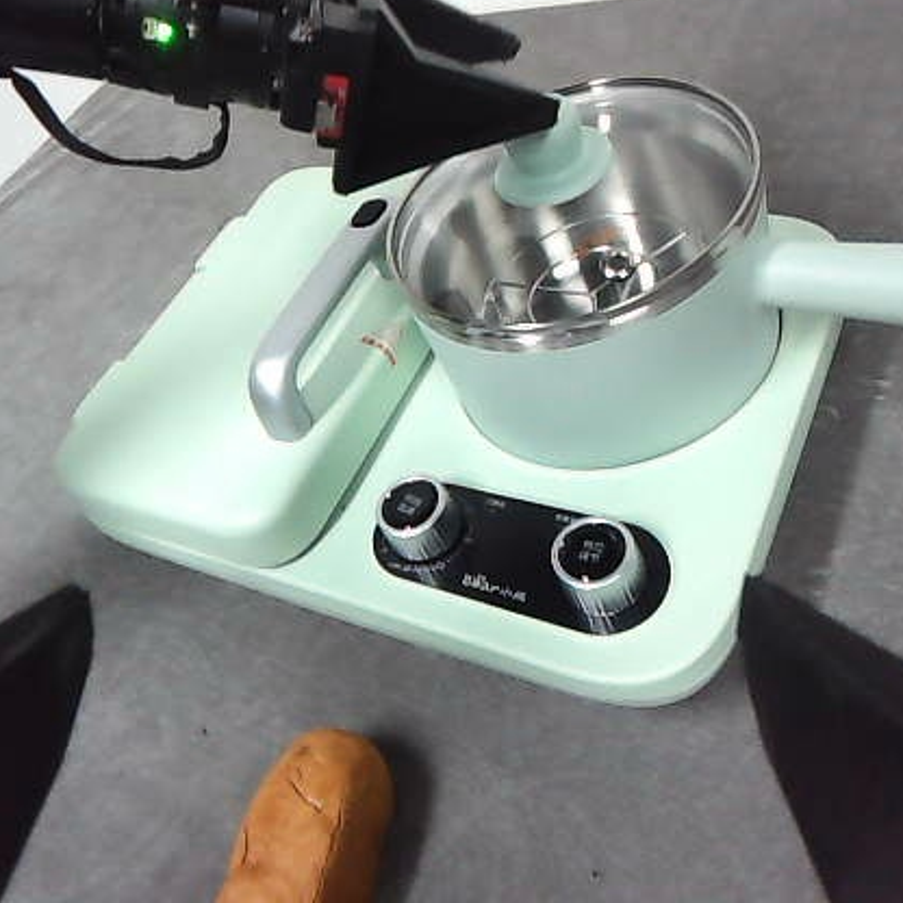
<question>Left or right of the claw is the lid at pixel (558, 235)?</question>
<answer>Right, that's it.</answer>
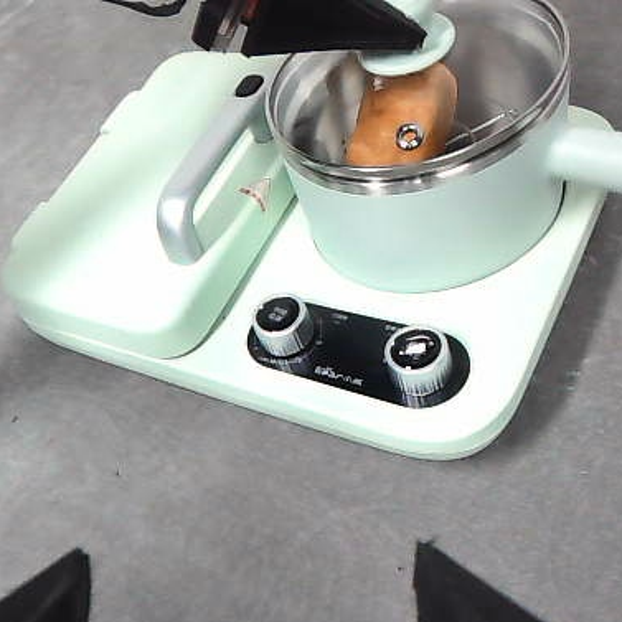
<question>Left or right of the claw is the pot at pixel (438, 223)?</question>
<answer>Right, that's it.</answer>
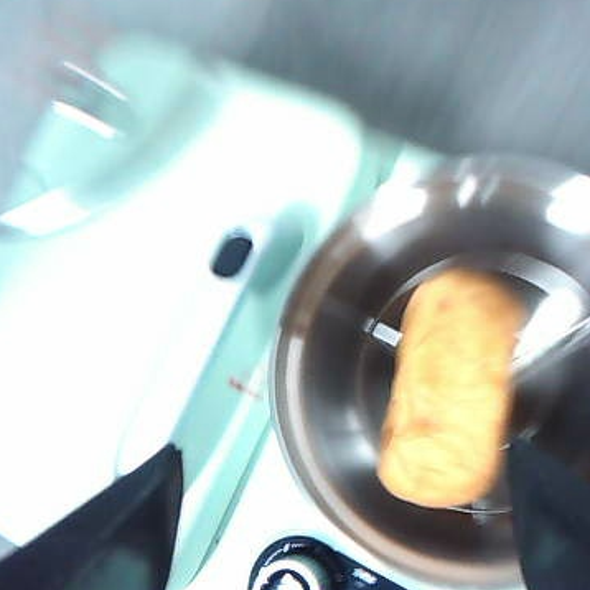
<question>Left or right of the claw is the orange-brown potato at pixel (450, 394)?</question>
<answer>Right, that's it.</answer>
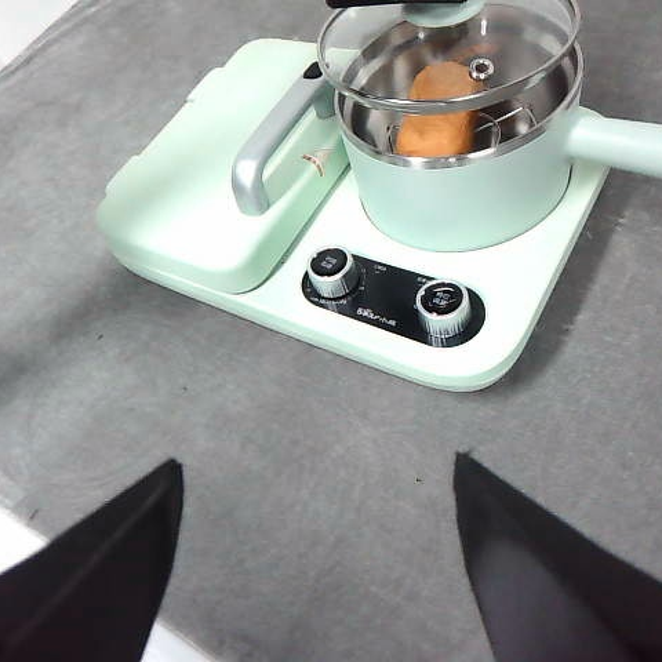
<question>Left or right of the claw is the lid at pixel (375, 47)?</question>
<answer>Right, that's it.</answer>
